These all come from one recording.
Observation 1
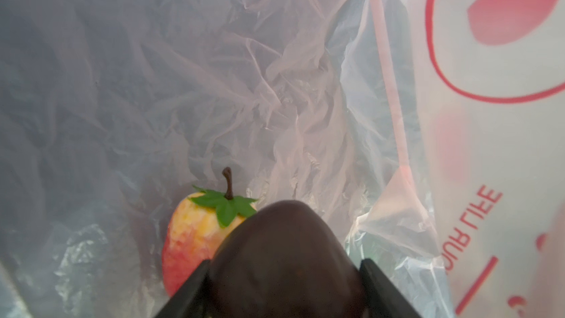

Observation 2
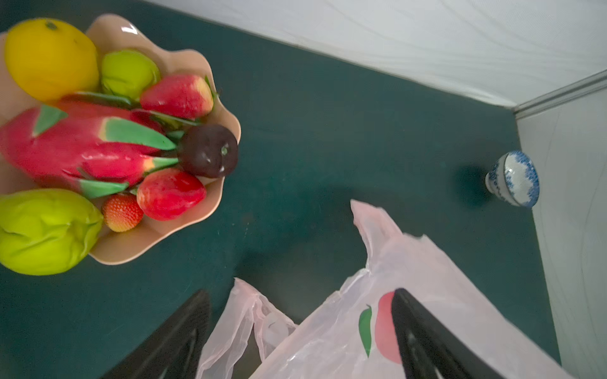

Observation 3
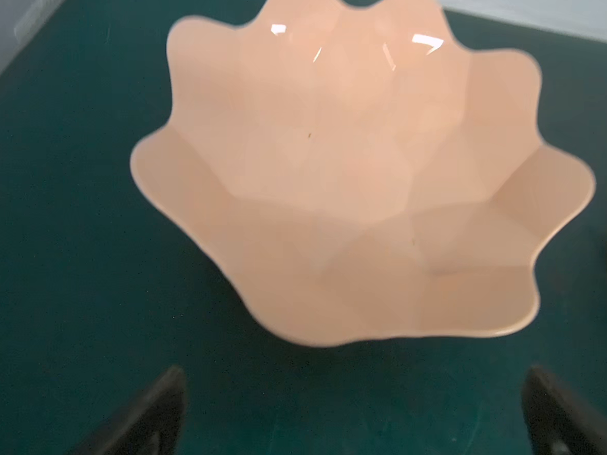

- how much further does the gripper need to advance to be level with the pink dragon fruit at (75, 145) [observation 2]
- 0.123 m
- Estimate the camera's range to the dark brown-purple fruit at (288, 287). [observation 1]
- 0.074 m
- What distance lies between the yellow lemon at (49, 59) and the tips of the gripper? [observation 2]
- 0.274 m
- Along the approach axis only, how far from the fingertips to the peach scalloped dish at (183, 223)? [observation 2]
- 0.135 m
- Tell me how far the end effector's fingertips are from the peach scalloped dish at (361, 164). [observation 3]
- 0.174 m
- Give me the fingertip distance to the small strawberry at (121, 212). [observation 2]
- 0.224 m
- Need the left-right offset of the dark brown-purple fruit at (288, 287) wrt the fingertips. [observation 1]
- Right: 0.001 m
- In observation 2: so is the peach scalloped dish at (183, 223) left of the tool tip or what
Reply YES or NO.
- YES
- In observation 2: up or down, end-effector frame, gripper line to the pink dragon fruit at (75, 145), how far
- Up: 0.033 m
